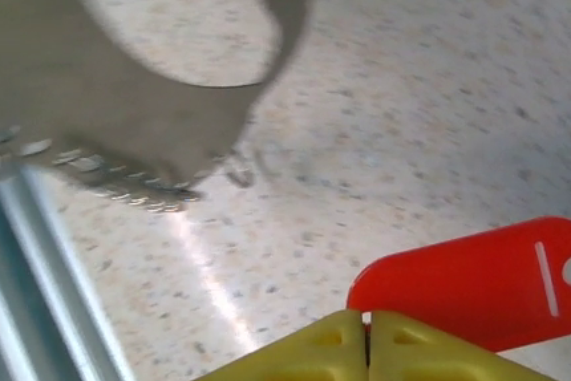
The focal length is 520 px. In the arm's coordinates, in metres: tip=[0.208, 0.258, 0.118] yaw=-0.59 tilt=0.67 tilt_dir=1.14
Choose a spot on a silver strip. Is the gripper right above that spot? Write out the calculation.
Silver strip: pixel (33, 379)
Spot straight below the gripper: (405, 293)
Gap right in the picture ≈ -0.156 m
Gap up in the picture ≈ -0.036 m
Picture right, in the arm's axes = (cos(yaw), sin(yaw)) = (cos(-0.59), sin(-0.59)) = (0.831, -0.556)
Picture up, in the arm's axes = (-sin(yaw), cos(yaw)) = (0.556, 0.831)
Move = gap right · picture right + gap up · picture up = -0.156 · (0.831, -0.556) + (-0.036) · (0.556, 0.831) = (-0.150, 0.057) m
Goal = tip + move = (0.208, 0.258) + (-0.150, 0.057) = (0.058, 0.315) m
Distance to move = √((-0.150)² + 0.057²) = 0.160 m
Lined up (within 0.02 m)? 0.160 ≥ 0.02, so no
